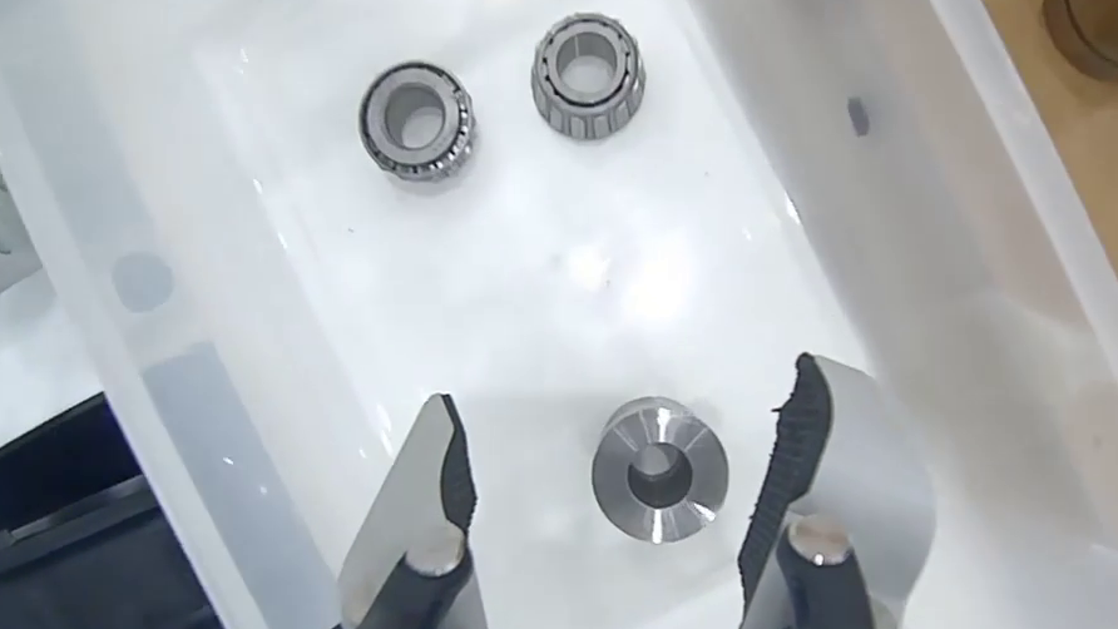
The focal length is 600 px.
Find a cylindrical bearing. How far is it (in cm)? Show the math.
Pixel: (588, 78)
Edges: (588, 14), (588, 139)
Size in pixels = 139 - 14 = 125 px
True size ≈ 3.9 cm
Depth = focal length * true size / size in pixels = 600 * 3.9 / 125 = 18.7 cm
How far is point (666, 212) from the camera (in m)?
0.208
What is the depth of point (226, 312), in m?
0.219
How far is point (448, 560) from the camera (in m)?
0.085
